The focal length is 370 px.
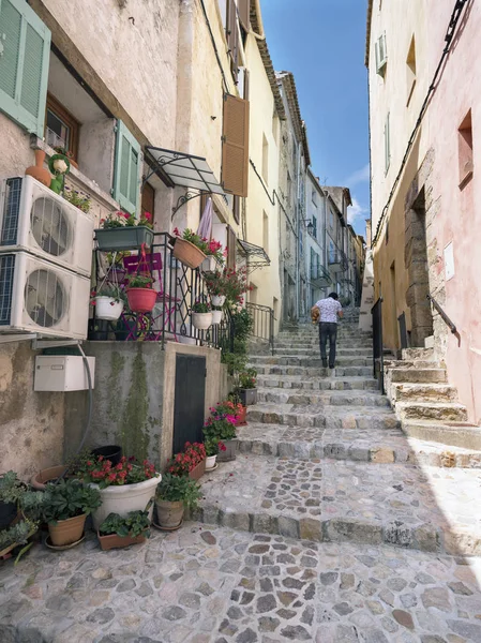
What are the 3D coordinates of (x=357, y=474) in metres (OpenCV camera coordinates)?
(1.19, 1.55, 3.81)

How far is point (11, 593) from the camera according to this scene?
7.22 ft

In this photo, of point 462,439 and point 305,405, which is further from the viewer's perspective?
point 305,405

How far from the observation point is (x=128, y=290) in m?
3.45

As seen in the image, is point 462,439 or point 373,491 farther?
point 462,439

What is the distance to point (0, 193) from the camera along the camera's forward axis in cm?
261

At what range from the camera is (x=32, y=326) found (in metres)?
2.57

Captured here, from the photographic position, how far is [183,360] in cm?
380

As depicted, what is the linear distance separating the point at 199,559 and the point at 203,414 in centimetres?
190

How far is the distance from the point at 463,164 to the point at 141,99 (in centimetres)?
428

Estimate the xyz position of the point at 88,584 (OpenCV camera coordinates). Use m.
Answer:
(-0.93, 1.60, 2.28)

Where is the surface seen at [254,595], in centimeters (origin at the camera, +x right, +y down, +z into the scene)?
(8, 162, 221)

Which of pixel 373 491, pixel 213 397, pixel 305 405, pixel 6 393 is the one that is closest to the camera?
pixel 6 393

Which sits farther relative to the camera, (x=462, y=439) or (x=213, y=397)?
(x=213, y=397)

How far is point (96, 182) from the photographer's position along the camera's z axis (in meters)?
4.34

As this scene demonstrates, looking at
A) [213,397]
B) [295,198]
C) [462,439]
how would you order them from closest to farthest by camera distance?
1. [462,439]
2. [213,397]
3. [295,198]

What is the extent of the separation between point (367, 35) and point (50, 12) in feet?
42.8

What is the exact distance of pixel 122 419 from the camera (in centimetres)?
338

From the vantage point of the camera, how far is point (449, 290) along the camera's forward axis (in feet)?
16.9

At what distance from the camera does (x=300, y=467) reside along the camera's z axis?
4.03 metres

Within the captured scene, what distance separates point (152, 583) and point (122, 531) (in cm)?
48

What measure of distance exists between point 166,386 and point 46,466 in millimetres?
1209

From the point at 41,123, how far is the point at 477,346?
4.94 metres
